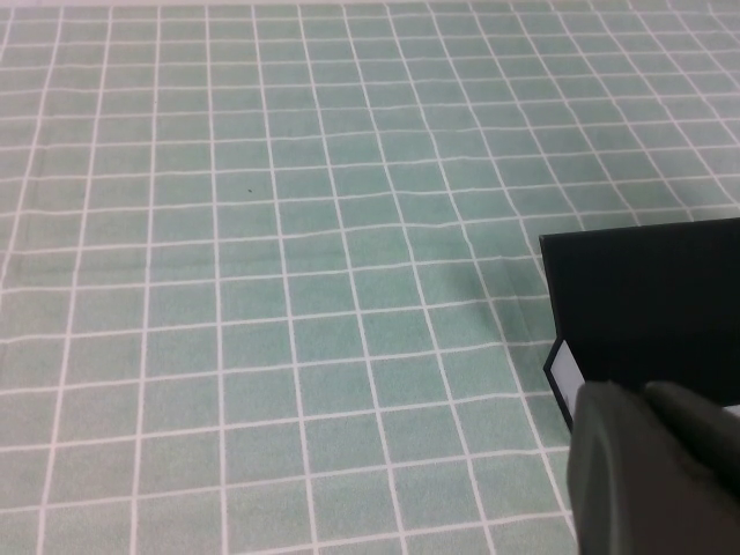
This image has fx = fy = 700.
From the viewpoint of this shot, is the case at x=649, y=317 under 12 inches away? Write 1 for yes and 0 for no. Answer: 0
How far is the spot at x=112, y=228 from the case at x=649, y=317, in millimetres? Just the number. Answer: 381
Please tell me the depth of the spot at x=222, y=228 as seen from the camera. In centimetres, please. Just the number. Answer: 53.4
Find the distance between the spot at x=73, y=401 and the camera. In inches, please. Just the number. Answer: 16.8
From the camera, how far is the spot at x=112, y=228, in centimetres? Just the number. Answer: 52.6
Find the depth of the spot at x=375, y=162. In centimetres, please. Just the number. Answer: 59.8
